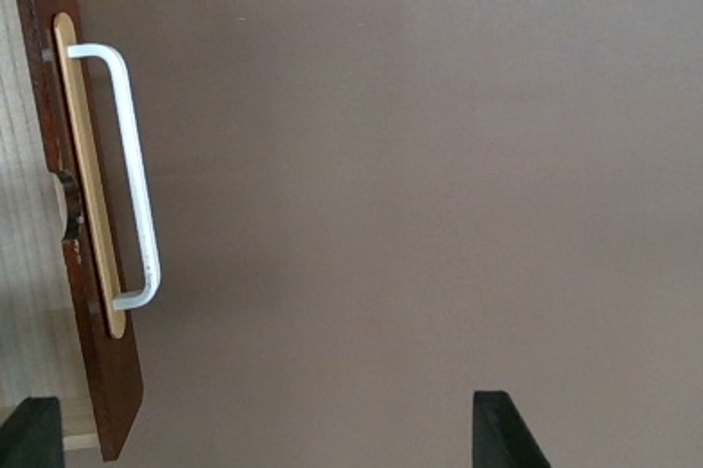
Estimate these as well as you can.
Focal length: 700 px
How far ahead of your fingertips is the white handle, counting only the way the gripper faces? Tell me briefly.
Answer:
The along-axis distance from the fingertips to the white handle works out to 265 mm.
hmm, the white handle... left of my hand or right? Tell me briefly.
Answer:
Relative to the end effector, the white handle falls on the left.
